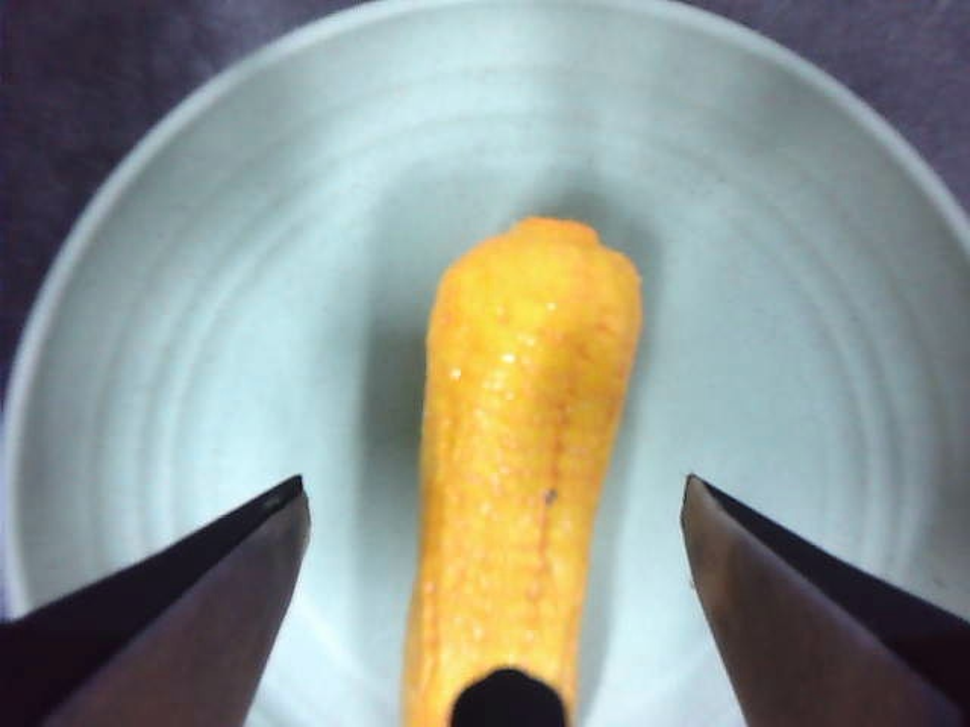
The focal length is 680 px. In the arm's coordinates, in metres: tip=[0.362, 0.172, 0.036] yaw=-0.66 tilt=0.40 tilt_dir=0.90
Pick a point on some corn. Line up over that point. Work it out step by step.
Corn: pixel (523, 456)
Where the gripper would land: (496, 493)
Error right in the picture ≈ 0.004 m
Error up in the picture ≈ 0.009 m
Picture right, in the arm's axes = (cos(yaw), sin(yaw)) = (cos(-0.66), sin(-0.66)) = (0.790, -0.613)
Picture up, in the arm's axes = (-sin(yaw), cos(yaw)) = (0.613, 0.790)
Move = error right * picture right + error up * picture up = 0.004 * (0.790, -0.613) + 0.009 * (0.613, 0.790) = (0.009, 0.005) m
Target = tip + move = (0.362, 0.172) + (0.009, 0.005) = (0.371, 0.177) m
Length of the move = sqrt(0.009^2 + 0.005^2) = 0.010 m
Lined up already (within 0.02 m)? 0.010 < 0.02, so yes
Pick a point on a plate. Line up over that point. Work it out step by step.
Plate: pixel (184, 303)
Where the gripper would land: (496, 493)
Error right in the picture ≈ -0.066 m
Error up in the picture ≈ 0.038 m
Picture right, in the arm's axes = (cos(yaw), sin(yaw)) = (cos(-0.66), sin(-0.66)) = (0.790, -0.613)
Picture up, in the arm's axes = (-sin(yaw), cos(yaw)) = (0.613, 0.790)
Move = error right * picture right + error up * picture up = -0.066 * (0.790, -0.613) + 0.038 * (0.613, 0.790) = (-0.029, 0.070) m
Target = tip + move = (0.362, 0.172) + (-0.029, 0.070) = (0.333, 0.242) m
Length of the move = sqrt((-0.029)^2 + 0.070^2) = 0.076 m
Lined up already (within 0.02 m)? 0.076 >= 0.02, so no
